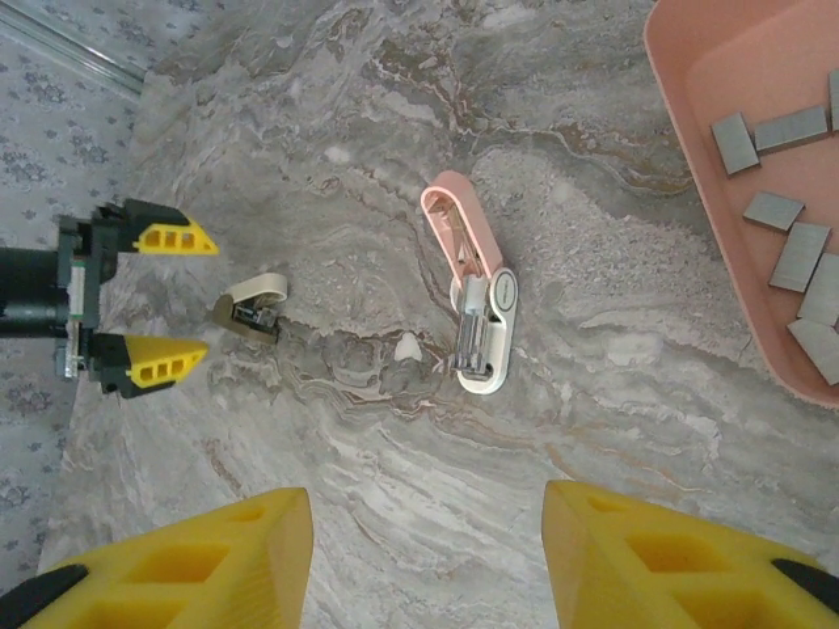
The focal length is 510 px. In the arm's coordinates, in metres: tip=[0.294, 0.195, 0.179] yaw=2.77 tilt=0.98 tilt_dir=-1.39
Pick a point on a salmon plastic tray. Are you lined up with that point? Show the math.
Salmon plastic tray: pixel (755, 58)
Going straight down, the gripper lands at: (667, 496)
Offset right in the image ≈ 0.071 m
Offset up in the image ≈ 0.183 m
Image right, in the arm's axes = (cos(yaw), sin(yaw)) = (cos(2.77), sin(2.77)) = (-0.932, 0.363)
Image up, in the arm's axes = (-sin(yaw), cos(yaw)) = (-0.363, -0.932)
Move = offset right × image right + offset up × image up = 0.071 × (-0.932, 0.363) + 0.183 × (-0.363, -0.932) = (-0.133, -0.145) m
New position = tip + move = (0.294, 0.195) + (-0.133, -0.145) = (0.161, 0.050) m
Distance to move = √((-0.133)² + (-0.145)²) = 0.197 m
Lined up (within 0.02 m)? 0.197 ≥ 0.02, so no
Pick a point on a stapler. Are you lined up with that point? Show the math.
Stapler: pixel (485, 287)
Going straight down, the gripper lands at: (667, 496)
Offset right in the image ≈ -0.064 m
Offset up in the image ≈ 0.104 m
Image right, in the arm's axes = (cos(yaw), sin(yaw)) = (cos(2.77), sin(2.77)) = (-0.932, 0.363)
Image up, in the arm's axes = (-sin(yaw), cos(yaw)) = (-0.363, -0.932)
Move = offset right × image right + offset up × image up = -0.064 × (-0.932, 0.363) + 0.104 × (-0.363, -0.932) = (0.022, -0.120) m
New position = tip + move = (0.294, 0.195) + (0.022, -0.120) = (0.316, 0.075) m
Distance to move = √(0.022² + (-0.120)²) = 0.122 m
Lined up (within 0.02 m)? 0.122 ≥ 0.02, so no
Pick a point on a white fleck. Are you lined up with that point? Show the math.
White fleck: pixel (407, 347)
Going straight down, the gripper lands at: (667, 496)
Offset right in the image ≈ -0.135 m
Offset up in the image ≈ 0.090 m
Image right, in the arm's axes = (cos(yaw), sin(yaw)) = (cos(2.77), sin(2.77)) = (-0.932, 0.363)
Image up, in the arm's axes = (-sin(yaw), cos(yaw)) = (-0.363, -0.932)
Move = offset right × image right + offset up × image up = -0.135 × (-0.932, 0.363) + 0.090 × (-0.363, -0.932) = (0.093, -0.133) m
New position = tip + move = (0.294, 0.195) + (0.093, -0.133) = (0.387, 0.062) m
Distance to move = √(0.093² + (-0.133)²) = 0.162 m
Lined up (within 0.02 m)? 0.162 ≥ 0.02, so no
